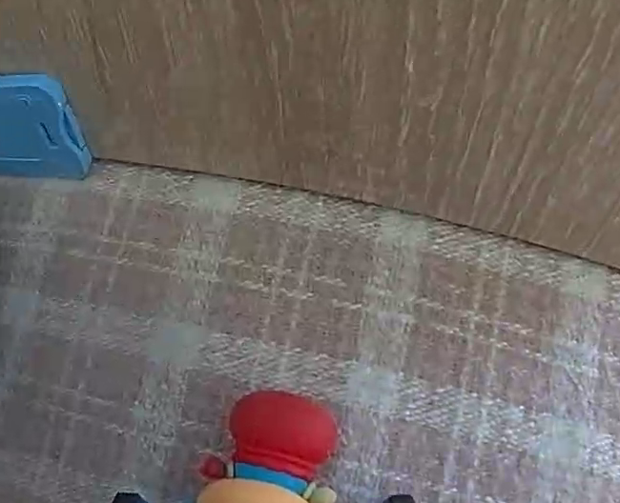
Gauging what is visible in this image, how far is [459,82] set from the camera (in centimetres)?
10.7

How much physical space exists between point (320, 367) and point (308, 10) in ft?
0.251

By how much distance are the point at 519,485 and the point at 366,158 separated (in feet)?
0.266

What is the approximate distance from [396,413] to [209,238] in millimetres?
62

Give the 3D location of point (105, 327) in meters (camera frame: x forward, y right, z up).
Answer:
(0.138, -0.050, -0.018)

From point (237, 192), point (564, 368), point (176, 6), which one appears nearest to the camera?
point (176, 6)

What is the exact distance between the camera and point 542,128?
4.29 inches

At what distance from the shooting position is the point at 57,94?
0.132 meters

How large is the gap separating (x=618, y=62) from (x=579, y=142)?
2.2 centimetres

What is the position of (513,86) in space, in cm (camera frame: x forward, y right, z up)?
(10.3, 3.8, 3.2)

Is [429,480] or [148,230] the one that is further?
[148,230]

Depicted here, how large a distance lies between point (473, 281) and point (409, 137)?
0.126 ft

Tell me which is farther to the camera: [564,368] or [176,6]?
[564,368]

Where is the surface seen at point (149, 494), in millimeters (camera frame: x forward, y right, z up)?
(122, -37, -55)

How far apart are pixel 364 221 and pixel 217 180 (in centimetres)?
3.9

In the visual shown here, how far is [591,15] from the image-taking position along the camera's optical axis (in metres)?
0.085

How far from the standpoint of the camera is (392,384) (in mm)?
129

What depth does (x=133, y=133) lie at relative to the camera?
0.471ft

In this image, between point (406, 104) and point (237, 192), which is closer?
point (406, 104)

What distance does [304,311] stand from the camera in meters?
0.136

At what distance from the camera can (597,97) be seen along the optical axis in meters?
0.098

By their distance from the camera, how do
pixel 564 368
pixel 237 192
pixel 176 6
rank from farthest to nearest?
pixel 237 192
pixel 564 368
pixel 176 6

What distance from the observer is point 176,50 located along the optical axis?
0.117 meters
